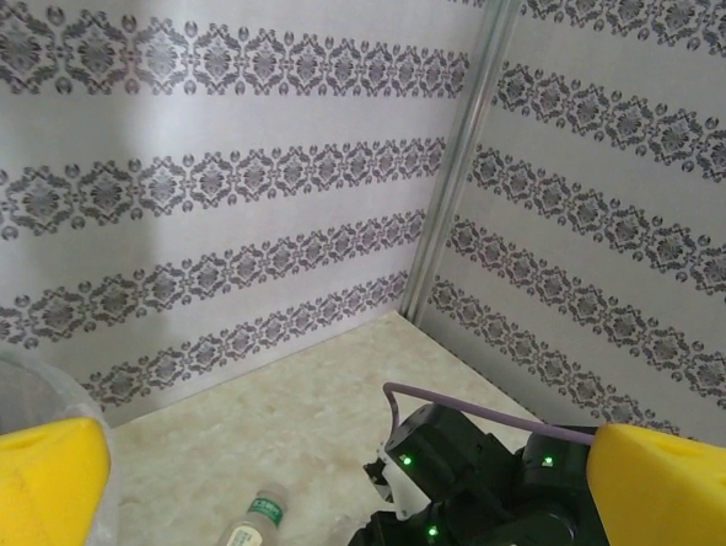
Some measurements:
how far is the green-capped bottle seen at <254, 524> from the spot at <355, 471> in real life
Roughly is fine. Tell me briefly.

approx 18 cm

Please compute the straight-line distance between the spot at <33, 481> and the spot at <178, 472>. Roughly is fine. Tell me briefly.

Straight line: 60 cm.

Camera distance of the spot at <355, 471>? Roughly is fine. Tell me briefly.

Estimated at 66 cm.

